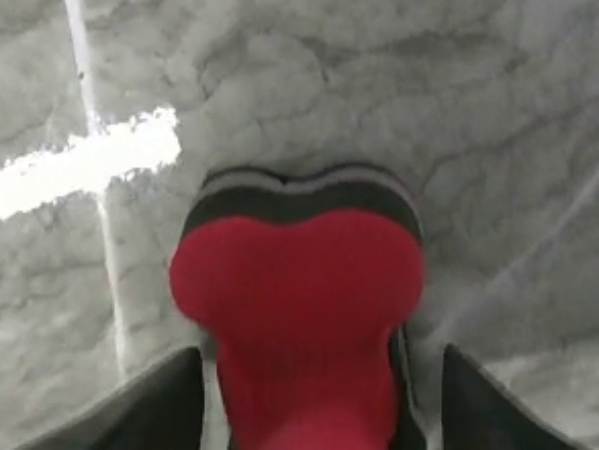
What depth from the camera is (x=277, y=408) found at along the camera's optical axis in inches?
5.23

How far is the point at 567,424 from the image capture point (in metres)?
0.158

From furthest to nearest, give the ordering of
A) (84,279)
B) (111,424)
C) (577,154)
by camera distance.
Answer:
(84,279)
(577,154)
(111,424)

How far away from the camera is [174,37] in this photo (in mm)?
123

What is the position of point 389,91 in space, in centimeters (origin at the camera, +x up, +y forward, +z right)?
(2.1, 12.5, 1.4)

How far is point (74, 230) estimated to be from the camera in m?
0.143

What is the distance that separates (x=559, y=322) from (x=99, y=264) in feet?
0.277

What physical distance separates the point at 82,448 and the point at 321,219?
4.4 cm

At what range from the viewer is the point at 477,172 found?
131mm

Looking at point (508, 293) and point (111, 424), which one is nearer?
point (111, 424)

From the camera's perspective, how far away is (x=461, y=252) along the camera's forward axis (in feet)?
0.455

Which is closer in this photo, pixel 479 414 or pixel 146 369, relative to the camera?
pixel 479 414

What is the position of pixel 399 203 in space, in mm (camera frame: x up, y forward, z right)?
(3, 124, 16)

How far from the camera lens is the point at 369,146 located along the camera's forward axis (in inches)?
5.11

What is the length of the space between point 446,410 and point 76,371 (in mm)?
75

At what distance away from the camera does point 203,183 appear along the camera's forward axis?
136 millimetres

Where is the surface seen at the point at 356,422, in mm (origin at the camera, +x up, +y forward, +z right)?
(-33, 132, 10)

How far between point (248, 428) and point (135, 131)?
53mm

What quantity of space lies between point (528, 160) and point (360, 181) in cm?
2.8

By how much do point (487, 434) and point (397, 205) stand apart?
3.8 centimetres

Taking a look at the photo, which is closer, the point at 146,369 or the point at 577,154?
the point at 577,154

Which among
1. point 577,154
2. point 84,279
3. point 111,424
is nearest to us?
point 111,424

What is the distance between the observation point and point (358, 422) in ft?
0.434
